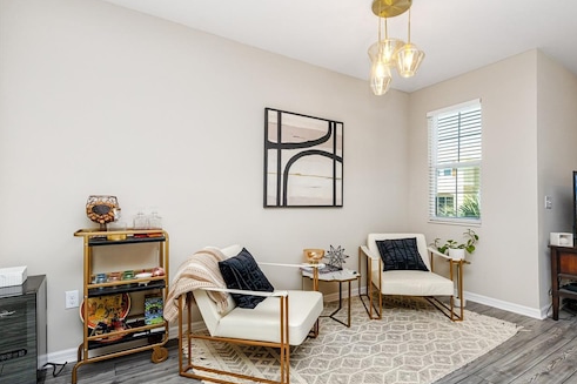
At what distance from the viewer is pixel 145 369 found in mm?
2129

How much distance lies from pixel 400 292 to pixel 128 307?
2.37 m

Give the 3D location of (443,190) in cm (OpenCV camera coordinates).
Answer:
(203, 0, 393)

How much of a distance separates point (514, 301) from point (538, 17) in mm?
2683

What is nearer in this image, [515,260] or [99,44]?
[99,44]

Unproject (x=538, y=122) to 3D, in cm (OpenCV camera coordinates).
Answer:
(251, -69, 303)

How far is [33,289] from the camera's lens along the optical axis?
1796 millimetres

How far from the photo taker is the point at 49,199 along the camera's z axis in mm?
2224

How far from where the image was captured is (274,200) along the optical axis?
3.16 meters

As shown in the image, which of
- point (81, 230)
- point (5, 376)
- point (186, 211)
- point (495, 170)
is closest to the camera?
point (5, 376)

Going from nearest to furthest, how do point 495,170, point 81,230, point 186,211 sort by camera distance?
point 81,230 < point 186,211 < point 495,170

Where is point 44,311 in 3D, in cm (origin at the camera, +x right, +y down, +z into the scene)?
(-169, 84, 215)

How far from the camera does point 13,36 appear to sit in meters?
2.19

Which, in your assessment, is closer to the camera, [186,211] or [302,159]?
[186,211]

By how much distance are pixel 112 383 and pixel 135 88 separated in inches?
84.5

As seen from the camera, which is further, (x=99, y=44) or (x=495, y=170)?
(x=495, y=170)

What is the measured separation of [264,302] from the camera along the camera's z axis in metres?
2.31

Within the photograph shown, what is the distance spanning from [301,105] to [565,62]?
116 inches

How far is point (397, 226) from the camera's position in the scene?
4.15 meters

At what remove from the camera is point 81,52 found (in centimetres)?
239

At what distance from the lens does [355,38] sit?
2945mm

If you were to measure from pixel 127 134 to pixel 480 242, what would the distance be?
3745 millimetres

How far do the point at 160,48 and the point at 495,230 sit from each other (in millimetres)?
3780
